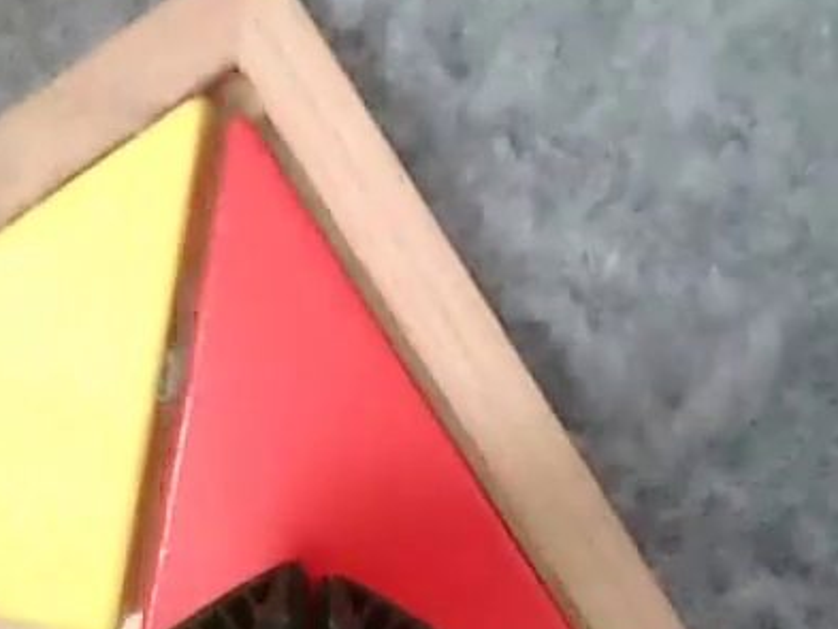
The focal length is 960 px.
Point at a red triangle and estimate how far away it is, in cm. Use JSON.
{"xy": [325, 450], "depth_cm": 12.3}
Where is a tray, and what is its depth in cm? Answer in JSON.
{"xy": [472, 320], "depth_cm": 12.1}
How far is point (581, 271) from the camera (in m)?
0.12
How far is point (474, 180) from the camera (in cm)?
11.9
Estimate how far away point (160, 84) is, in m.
0.11
